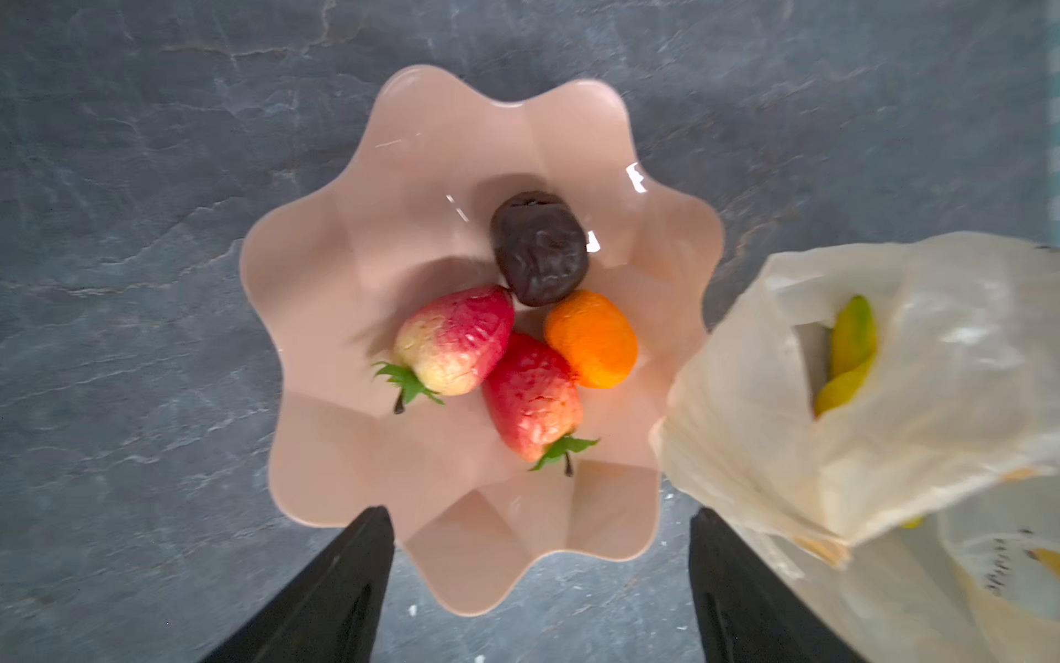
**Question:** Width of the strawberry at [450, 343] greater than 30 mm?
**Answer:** yes

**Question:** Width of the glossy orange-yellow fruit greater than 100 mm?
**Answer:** no

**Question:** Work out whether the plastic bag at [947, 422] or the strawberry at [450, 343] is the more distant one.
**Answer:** The strawberry, I'd say.

